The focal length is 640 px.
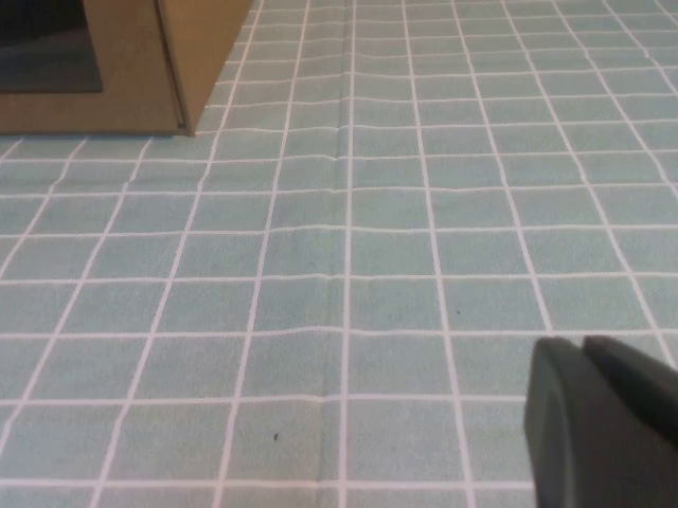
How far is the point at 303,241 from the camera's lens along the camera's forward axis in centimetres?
36.3

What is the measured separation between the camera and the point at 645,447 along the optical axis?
77mm

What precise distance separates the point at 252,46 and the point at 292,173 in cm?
21.7

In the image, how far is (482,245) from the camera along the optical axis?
35.4 cm

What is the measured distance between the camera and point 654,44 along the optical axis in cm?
54.0

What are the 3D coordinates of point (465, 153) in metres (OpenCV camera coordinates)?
(0.090, -0.071, 0.426)

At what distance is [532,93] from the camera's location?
485 millimetres

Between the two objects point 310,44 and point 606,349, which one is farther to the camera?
point 310,44

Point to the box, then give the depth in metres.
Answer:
(117,65), 0.425 metres

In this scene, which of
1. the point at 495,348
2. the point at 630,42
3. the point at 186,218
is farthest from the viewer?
the point at 630,42

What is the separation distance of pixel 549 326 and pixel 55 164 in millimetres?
336

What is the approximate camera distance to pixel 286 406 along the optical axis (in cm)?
27.8

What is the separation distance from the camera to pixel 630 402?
9.0 cm

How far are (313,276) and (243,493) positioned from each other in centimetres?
12.6

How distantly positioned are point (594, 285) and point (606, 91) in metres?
0.22

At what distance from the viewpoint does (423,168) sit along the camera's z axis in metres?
0.41

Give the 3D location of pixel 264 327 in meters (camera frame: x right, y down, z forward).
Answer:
(-0.033, 0.033, 0.314)

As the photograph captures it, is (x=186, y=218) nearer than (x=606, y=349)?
No
